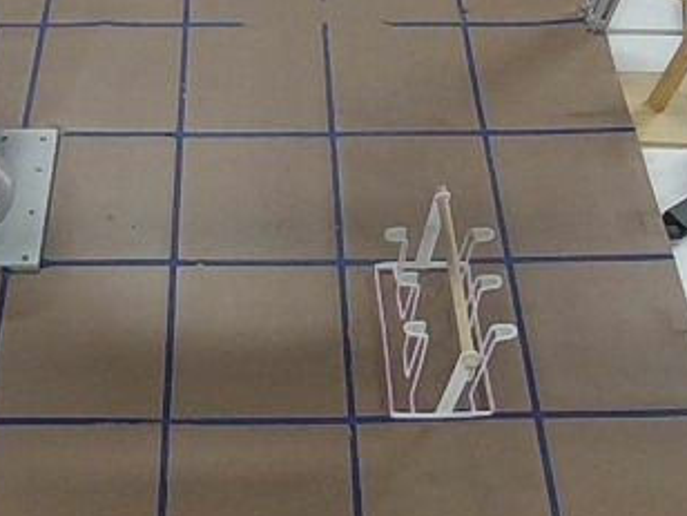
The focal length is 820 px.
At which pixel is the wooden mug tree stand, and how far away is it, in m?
(676, 103), 1.403 m
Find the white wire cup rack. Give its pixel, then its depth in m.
(438, 345), 1.110 m
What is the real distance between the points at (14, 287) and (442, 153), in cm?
67.8
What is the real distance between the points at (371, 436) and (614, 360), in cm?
34.8
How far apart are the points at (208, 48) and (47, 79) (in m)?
0.275
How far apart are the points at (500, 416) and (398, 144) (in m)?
0.469
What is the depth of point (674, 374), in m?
1.088
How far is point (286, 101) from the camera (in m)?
1.331
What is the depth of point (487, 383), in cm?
108.0
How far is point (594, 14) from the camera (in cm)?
137.8
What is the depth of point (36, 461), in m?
1.039
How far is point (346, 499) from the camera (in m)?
1.010
